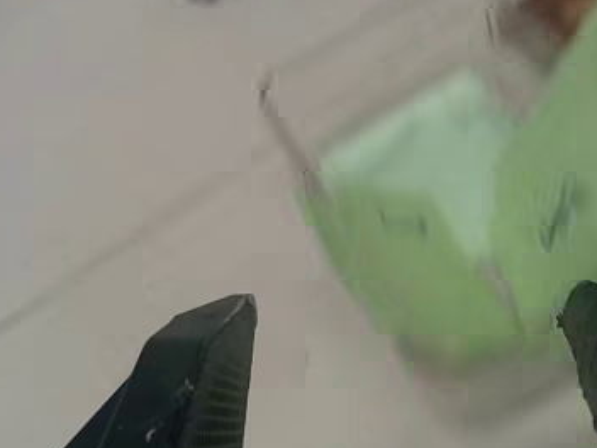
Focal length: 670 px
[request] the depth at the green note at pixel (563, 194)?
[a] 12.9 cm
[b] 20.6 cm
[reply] [b] 20.6 cm
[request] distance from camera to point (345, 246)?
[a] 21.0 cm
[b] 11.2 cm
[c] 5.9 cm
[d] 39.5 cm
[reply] [a] 21.0 cm
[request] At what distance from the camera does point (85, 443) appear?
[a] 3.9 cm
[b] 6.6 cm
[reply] [b] 6.6 cm
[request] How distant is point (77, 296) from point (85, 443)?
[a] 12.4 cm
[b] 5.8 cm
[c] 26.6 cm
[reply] [c] 26.6 cm
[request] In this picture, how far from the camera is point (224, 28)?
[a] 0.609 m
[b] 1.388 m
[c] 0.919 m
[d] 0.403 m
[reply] [d] 0.403 m
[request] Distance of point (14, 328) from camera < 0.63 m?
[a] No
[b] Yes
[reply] [b] Yes
